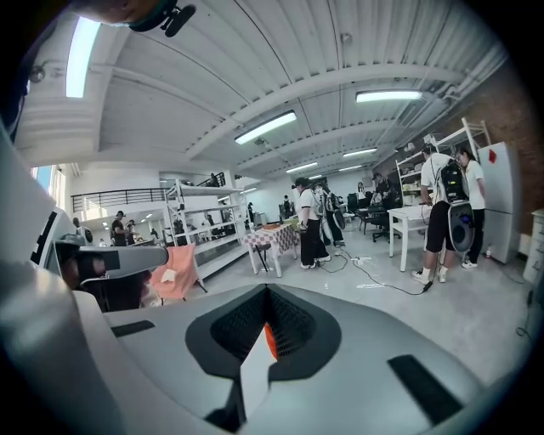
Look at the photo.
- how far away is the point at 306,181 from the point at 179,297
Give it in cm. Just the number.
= 248.8
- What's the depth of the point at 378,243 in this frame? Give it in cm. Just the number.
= 209.3
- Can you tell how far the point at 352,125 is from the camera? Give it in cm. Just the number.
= 239.1
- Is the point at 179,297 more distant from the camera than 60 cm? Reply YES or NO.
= YES
